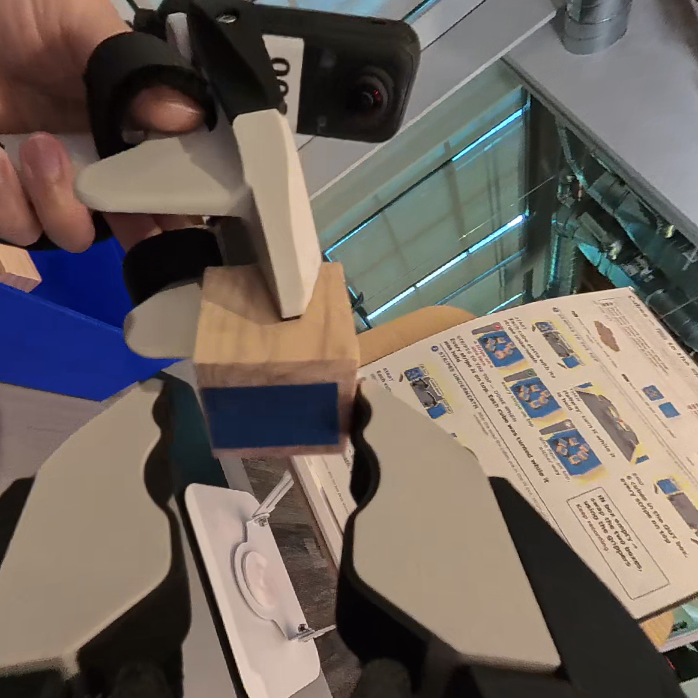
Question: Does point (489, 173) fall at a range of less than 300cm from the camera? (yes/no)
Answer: No

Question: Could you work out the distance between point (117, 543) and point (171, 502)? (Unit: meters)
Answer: 0.418m

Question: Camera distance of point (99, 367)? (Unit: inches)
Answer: 14.6in

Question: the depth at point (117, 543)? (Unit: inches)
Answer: 2.7in

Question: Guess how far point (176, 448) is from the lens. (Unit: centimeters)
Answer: 50.8cm

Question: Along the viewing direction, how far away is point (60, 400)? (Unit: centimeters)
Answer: 38.1cm

